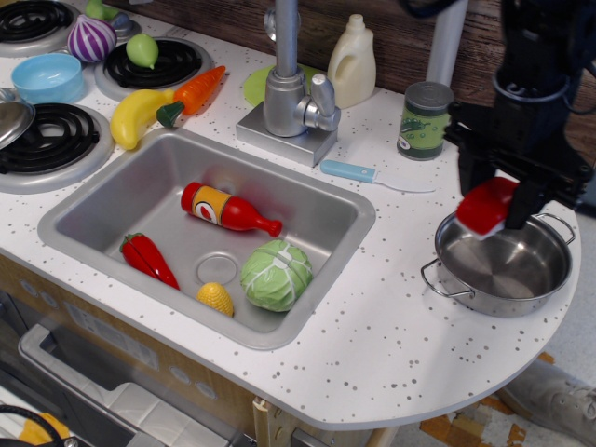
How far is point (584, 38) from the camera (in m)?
0.284
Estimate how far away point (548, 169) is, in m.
0.338
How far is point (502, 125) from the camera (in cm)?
34.3
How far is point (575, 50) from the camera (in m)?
0.286
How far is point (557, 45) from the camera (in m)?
0.287
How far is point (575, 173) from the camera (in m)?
0.335
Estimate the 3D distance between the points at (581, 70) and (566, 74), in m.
0.010
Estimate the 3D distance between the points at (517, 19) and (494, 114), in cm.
5.6
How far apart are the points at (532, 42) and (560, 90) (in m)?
0.037
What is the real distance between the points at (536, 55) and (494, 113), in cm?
5.0
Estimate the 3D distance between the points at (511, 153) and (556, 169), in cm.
2.8
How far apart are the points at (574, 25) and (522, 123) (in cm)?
6.8
